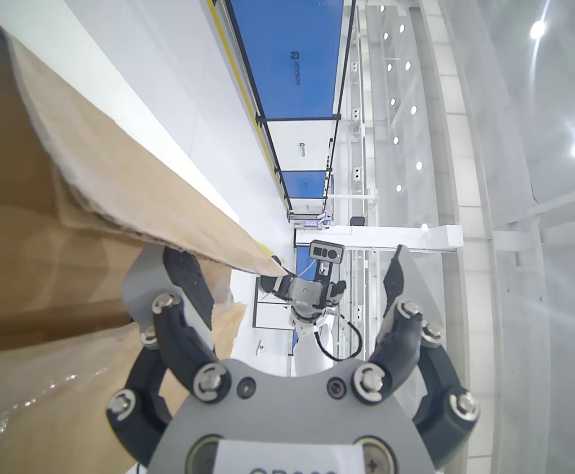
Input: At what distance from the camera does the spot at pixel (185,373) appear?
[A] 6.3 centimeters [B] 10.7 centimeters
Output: A
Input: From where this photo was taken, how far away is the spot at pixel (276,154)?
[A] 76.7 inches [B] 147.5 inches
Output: B
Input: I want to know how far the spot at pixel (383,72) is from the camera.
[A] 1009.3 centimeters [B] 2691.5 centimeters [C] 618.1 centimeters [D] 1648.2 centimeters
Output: C
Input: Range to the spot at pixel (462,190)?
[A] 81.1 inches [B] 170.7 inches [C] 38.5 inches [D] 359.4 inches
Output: B
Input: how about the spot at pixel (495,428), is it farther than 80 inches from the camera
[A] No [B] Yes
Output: B
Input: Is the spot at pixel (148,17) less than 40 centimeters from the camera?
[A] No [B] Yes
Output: A
